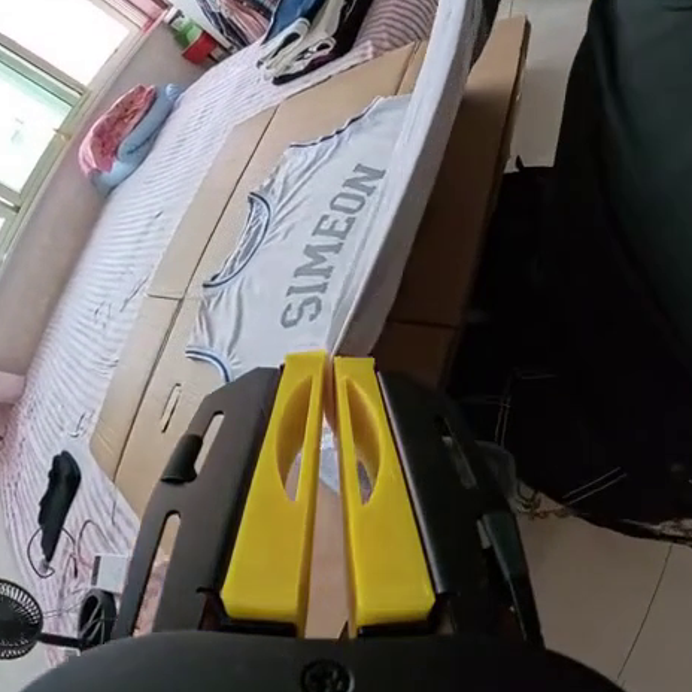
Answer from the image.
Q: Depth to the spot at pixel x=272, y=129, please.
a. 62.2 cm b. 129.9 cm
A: b
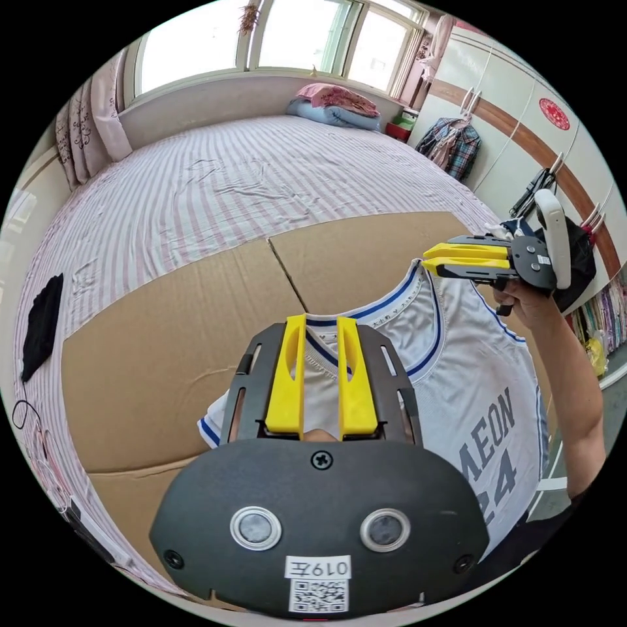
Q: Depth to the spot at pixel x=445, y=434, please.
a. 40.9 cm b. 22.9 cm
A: b
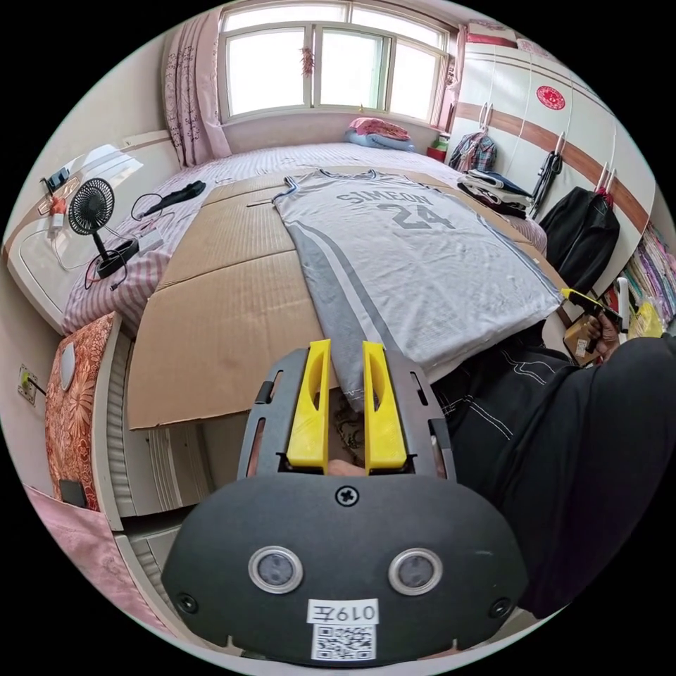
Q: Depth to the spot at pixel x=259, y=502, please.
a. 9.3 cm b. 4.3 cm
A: b
